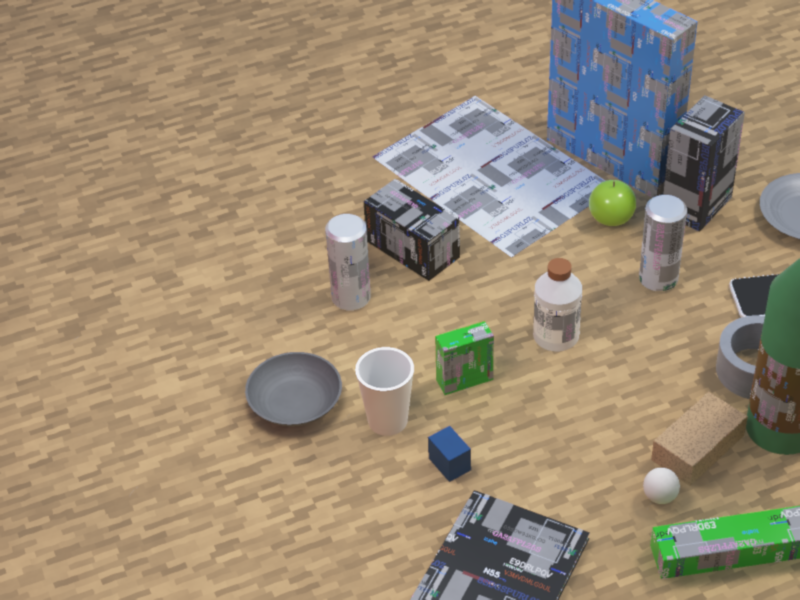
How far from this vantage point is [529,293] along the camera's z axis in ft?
7.12

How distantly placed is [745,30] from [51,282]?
1.17m

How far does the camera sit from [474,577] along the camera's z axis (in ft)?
6.01

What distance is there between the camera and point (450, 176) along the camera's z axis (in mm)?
2344

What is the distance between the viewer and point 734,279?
2.16 metres

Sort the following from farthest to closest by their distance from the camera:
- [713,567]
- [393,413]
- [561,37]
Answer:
1. [561,37]
2. [393,413]
3. [713,567]

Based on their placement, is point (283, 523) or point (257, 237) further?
point (257, 237)

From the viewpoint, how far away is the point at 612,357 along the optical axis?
6.829 feet

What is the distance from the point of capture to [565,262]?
6.656 feet

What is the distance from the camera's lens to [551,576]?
1.83 m

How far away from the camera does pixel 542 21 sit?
2607mm

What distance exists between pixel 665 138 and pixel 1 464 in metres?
0.99

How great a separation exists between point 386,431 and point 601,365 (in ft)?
0.98

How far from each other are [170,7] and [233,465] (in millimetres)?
995

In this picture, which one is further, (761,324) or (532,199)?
(532,199)

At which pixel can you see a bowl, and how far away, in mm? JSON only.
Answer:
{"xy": [293, 388], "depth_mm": 2057}

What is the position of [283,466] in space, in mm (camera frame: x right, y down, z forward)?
(-143, 205, 1972)

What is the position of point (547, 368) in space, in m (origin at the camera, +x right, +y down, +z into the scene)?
(0.190, 0.088, 2.072)
